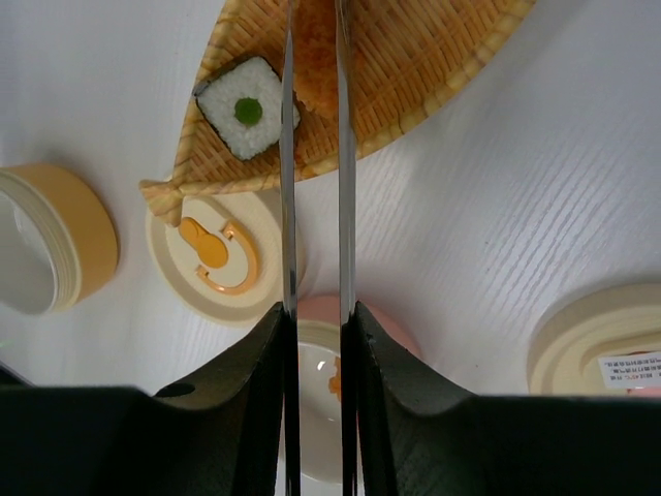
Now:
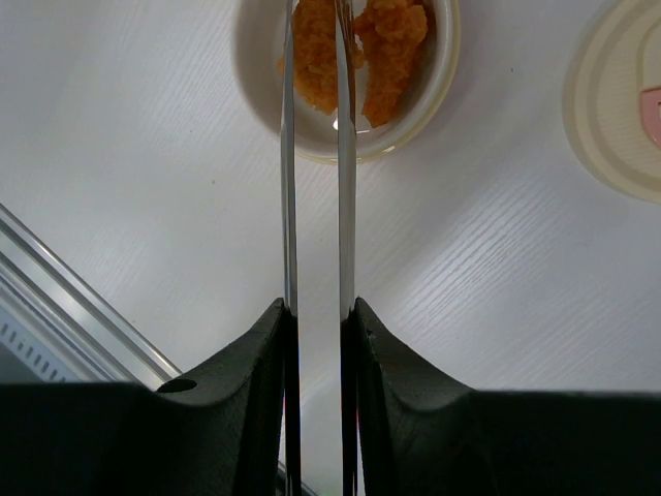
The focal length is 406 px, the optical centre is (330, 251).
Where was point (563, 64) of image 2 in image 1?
[519, 363]
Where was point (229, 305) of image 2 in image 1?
out of view
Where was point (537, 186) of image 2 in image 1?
hidden
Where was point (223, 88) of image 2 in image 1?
hidden
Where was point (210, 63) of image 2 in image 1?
hidden
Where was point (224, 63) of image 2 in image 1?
hidden
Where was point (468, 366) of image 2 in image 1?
out of view
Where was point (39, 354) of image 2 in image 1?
out of view
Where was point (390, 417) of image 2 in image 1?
on the gripper
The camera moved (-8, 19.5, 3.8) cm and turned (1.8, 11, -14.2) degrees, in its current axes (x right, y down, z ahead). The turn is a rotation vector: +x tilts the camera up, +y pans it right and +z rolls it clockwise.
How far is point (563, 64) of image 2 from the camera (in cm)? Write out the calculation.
In image 1: (519, 363)
Lens distortion: small
Without the rotation = (519, 363) rotated by (-1.8, -11, 14.2) degrees = (401, 401)
Disparity in y = 401 - 64 = 337 px
Pixels from centre = 401 - 251 = 150 px
Depth = (focal length · move down - pixels from centre · move ahead) / disparity = (406 · 19.5 - 150 · 3.8) / 337 = (7917 - 570) / 337 = 7347 / 337 = 21.8 cm
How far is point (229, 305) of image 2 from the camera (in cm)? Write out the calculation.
In image 1: out of view, so can't triangulate
Depth by eye ≈ 31.6 cm
